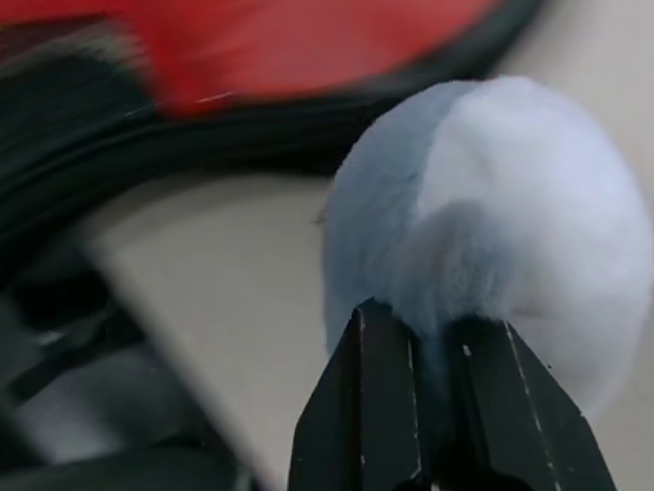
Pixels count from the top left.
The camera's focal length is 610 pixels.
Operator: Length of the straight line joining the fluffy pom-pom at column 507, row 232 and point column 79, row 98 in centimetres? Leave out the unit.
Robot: 14.6
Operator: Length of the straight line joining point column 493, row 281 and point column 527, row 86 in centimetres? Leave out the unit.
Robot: 4.0
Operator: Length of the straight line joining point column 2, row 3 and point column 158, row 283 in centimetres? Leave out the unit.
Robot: 10.1
